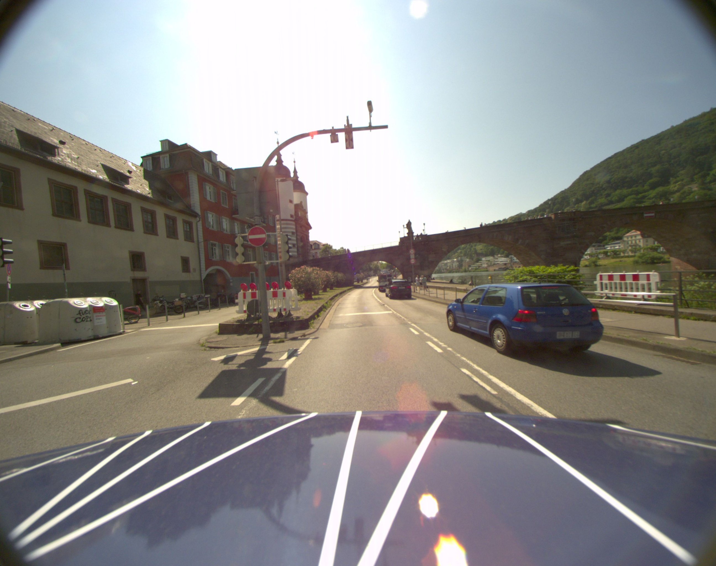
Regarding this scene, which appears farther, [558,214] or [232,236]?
[558,214]

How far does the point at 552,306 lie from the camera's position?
5538mm

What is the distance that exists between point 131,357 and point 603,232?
6587cm

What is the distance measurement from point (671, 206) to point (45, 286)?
8138 centimetres

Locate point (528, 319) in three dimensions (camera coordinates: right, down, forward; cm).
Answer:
(293, 59, 438)

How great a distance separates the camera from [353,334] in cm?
869

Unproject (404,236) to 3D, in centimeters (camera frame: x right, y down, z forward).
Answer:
(923, -995, 5103)

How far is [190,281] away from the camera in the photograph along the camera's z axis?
88.7 feet

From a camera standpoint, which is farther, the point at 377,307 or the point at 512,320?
the point at 377,307

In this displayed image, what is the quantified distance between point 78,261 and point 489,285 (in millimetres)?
27983

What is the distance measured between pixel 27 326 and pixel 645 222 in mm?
78127

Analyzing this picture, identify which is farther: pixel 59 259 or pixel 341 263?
pixel 341 263

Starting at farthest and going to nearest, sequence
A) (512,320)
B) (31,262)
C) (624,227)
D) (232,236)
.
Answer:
(624,227), (232,236), (31,262), (512,320)

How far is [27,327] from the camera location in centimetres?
885

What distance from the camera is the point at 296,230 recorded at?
176 ft

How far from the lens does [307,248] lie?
197 ft

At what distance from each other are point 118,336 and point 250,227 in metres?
32.7

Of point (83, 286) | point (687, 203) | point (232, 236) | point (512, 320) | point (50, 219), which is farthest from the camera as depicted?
point (687, 203)

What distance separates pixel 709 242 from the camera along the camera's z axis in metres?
44.5

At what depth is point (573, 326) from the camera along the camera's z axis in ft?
13.4

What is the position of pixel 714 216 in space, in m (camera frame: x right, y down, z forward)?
(62.37, -12.17, 44.20)

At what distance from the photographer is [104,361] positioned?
21.2ft

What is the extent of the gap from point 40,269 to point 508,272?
95.6 feet
